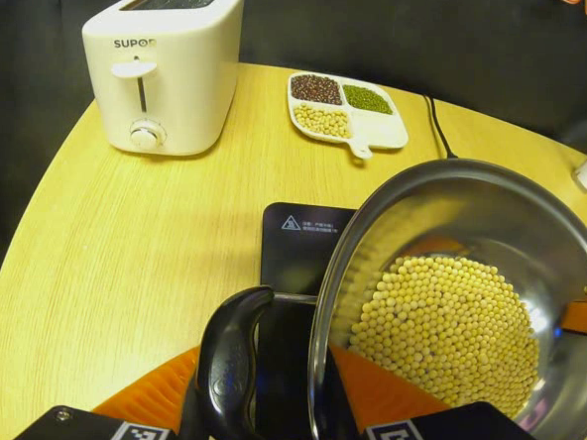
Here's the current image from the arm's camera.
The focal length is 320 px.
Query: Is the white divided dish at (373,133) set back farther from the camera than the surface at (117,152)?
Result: yes
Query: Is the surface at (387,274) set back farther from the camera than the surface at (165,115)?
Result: no
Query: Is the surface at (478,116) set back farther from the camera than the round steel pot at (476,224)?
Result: yes
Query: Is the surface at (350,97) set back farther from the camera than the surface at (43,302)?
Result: yes
